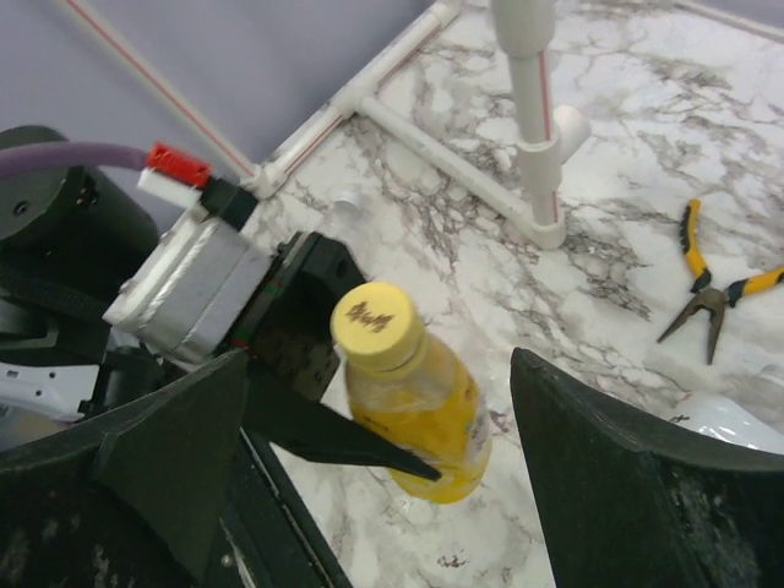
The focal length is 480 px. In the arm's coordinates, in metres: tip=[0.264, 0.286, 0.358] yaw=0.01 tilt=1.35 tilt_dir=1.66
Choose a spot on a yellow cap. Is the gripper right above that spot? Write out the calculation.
Yellow cap: pixel (376, 321)
Where the gripper would land: (420, 395)
Error right in the image ≈ -0.003 m
Error up in the image ≈ 0.017 m
Image right, in the arm's axes = (cos(yaw), sin(yaw)) = (cos(0.01), sin(0.01)) = (1.000, 0.010)
Image up, in the arm's axes = (-sin(yaw), cos(yaw)) = (-0.010, 1.000)
Move = error right × image right + error up × image up = -0.003 × (1.000, 0.010) + 0.017 × (-0.010, 1.000) = (-0.003, 0.017) m
New position = tip + move = (0.264, 0.286) + (-0.003, 0.017) = (0.261, 0.303) m
Distance to move = √((-0.003)² + 0.017²) = 0.017 m
Lined up (within 0.02 m)? 0.017 < 0.02, so yes
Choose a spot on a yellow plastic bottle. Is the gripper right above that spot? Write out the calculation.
Yellow plastic bottle: pixel (412, 391)
Where the gripper would land: (420, 395)
Error right in the image ≈ -0.003 m
Error up in the image ≈ 0.002 m
Image right, in the arm's axes = (cos(yaw), sin(yaw)) = (cos(0.01), sin(0.01)) = (1.000, 0.010)
Image up, in the arm's axes = (-sin(yaw), cos(yaw)) = (-0.010, 1.000)
Move = error right × image right + error up × image up = -0.003 × (1.000, 0.010) + 0.002 × (-0.010, 1.000) = (-0.003, 0.002) m
New position = tip + move = (0.264, 0.286) + (-0.003, 0.002) = (0.261, 0.288) m
Distance to move = √((-0.003)² + 0.002²) = 0.004 m
Lined up (within 0.02 m)? 0.004 < 0.02, so yes
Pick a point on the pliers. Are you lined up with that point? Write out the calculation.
Pliers: pixel (708, 299)
Where the gripper would land: (420, 395)
Error right in the image ≈ 0.187 m
Error up in the image ≈ 0.138 m
Image right, in the arm's axes = (cos(yaw), sin(yaw)) = (cos(0.01), sin(0.01)) = (1.000, 0.010)
Image up, in the arm's axes = (-sin(yaw), cos(yaw)) = (-0.010, 1.000)
Move = error right × image right + error up × image up = 0.187 × (1.000, 0.010) + 0.138 × (-0.010, 1.000) = (0.186, 0.140) m
New position = tip + move = (0.264, 0.286) + (0.186, 0.140) = (0.450, 0.426) m
Distance to move = √(0.186² + 0.140²) = 0.233 m
Lined up (within 0.02 m)? 0.233 ≥ 0.02, so no
